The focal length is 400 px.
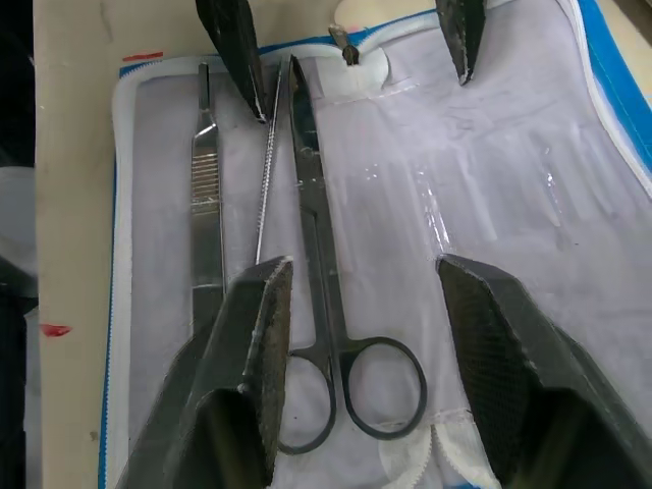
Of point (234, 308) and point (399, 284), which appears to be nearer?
point (234, 308)

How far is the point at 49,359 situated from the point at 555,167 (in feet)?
0.527

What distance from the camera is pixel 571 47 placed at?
0.453 ft

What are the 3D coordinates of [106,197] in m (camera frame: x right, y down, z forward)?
(-0.072, -0.014, 0.130)

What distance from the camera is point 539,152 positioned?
4.89 inches

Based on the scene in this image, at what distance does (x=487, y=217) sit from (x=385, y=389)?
0.057 metres

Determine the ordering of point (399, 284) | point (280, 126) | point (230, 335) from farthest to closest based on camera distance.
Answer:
point (280, 126), point (399, 284), point (230, 335)

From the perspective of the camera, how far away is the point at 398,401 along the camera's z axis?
0.330ft

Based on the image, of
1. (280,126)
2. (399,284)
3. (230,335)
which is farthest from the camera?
(280,126)

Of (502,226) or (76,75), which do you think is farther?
(76,75)

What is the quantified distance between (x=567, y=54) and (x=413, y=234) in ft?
0.293

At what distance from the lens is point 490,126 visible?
128 mm

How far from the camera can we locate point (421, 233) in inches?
4.56

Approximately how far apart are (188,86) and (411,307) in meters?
0.107

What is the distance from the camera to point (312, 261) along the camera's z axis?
11.6 cm

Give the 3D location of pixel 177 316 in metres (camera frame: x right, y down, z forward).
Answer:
(-0.041, 0.021, 0.110)

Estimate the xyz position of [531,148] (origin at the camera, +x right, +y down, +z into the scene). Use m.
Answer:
(0.065, -0.029, 0.125)

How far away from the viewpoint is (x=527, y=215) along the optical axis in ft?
0.382

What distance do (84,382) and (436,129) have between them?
0.129 metres

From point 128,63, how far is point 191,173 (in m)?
0.063

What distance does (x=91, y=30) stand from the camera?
16.0cm

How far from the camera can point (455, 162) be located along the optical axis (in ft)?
0.406

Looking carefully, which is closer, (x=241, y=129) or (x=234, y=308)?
(x=234, y=308)
